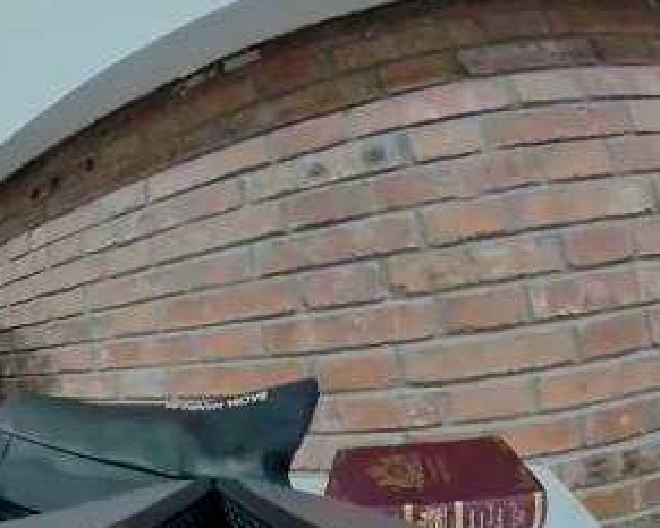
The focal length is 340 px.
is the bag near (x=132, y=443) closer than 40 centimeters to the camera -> yes
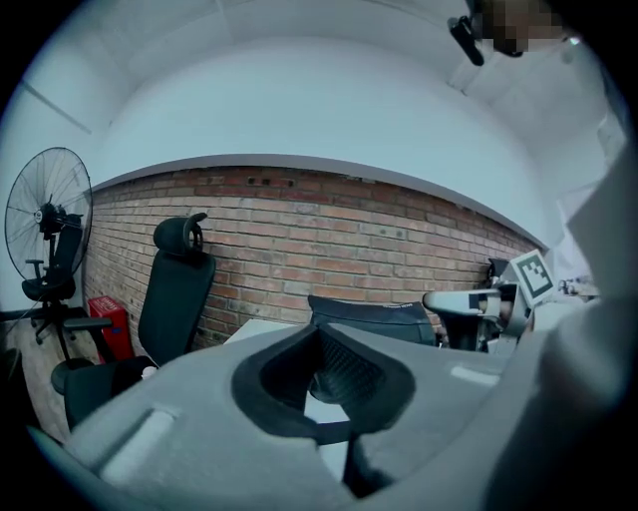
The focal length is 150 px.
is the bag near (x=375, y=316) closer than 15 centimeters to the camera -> no
